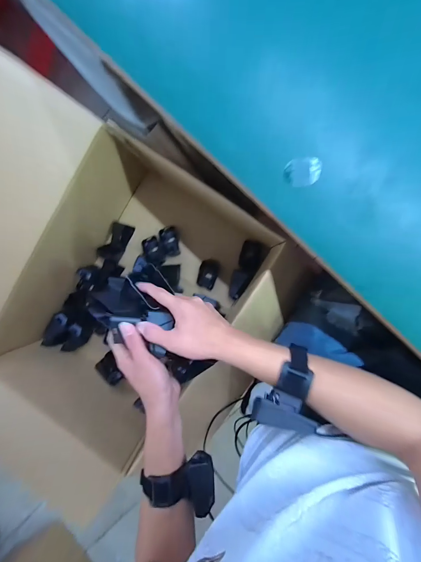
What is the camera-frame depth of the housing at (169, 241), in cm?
62.7
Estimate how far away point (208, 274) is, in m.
0.60
